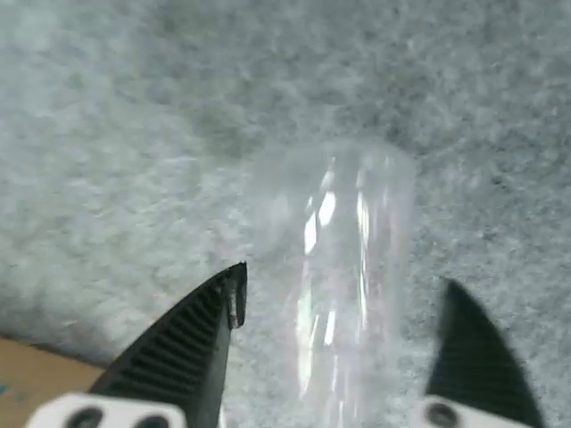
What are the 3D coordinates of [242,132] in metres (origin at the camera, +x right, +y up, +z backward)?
(-0.020, 0.032, -0.156)

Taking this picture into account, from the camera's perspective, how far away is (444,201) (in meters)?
0.15

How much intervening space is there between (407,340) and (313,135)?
0.328 feet

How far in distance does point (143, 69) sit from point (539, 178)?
0.15m

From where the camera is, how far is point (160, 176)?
0.17 m

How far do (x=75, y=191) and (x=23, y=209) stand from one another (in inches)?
1.16

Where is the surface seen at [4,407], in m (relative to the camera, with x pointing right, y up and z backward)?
(-0.126, -0.084, -0.173)

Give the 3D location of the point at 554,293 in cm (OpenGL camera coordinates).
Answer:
(10.5, -3.2, -16.2)

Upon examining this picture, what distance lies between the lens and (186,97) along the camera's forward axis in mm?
154

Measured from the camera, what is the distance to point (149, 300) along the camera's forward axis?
19.1 centimetres

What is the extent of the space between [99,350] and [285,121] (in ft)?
0.50

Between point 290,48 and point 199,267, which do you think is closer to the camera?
point 290,48

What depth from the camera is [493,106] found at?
0.461 ft

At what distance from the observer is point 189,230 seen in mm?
175

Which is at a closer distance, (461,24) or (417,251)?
(461,24)

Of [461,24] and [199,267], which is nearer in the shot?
[461,24]

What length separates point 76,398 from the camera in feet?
0.24

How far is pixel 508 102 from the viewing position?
0.458 feet

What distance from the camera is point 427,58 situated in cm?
13.9

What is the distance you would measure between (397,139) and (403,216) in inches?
1.21

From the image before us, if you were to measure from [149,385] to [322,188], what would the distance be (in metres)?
0.10
